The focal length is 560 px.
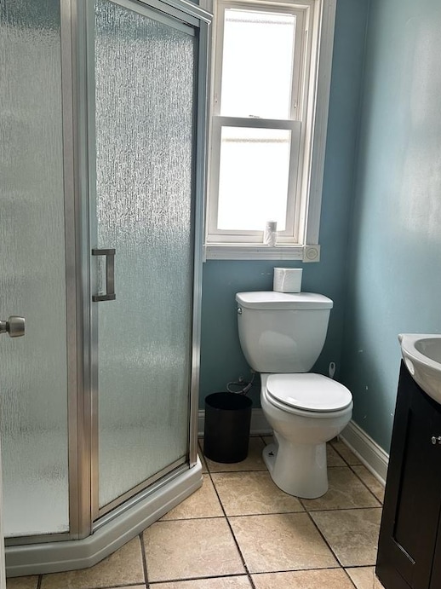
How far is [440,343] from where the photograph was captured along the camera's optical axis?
175cm

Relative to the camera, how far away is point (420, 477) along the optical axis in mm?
1667

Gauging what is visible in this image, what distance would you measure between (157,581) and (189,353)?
0.87 m

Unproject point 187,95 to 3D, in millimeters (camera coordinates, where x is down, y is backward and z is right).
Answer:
(-764, -2145, -126)

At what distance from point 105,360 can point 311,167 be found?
151cm

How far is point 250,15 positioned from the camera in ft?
9.01

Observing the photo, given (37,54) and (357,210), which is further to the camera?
(357,210)

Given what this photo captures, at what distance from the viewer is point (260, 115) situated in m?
2.84

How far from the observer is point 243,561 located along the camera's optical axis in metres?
1.99

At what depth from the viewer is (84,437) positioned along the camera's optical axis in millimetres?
1878

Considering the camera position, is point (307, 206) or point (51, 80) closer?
point (51, 80)

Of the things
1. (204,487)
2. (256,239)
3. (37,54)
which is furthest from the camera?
(256,239)

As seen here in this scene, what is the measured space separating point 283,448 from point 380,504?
0.46 m

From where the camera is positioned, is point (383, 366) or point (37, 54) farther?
point (383, 366)

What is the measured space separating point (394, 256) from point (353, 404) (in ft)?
2.78

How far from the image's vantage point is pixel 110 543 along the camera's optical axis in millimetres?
1978

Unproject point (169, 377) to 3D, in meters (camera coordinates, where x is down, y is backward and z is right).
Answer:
(0.33, -2.26, -0.21)

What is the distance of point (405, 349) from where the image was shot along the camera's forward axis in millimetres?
1601

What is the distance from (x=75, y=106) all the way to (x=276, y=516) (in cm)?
172

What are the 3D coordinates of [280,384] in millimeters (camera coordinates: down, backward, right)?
(397, -2495, 266)

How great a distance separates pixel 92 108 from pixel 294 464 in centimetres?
166

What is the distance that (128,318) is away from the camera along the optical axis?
6.64ft

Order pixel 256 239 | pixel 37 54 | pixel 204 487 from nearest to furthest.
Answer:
pixel 37 54, pixel 204 487, pixel 256 239
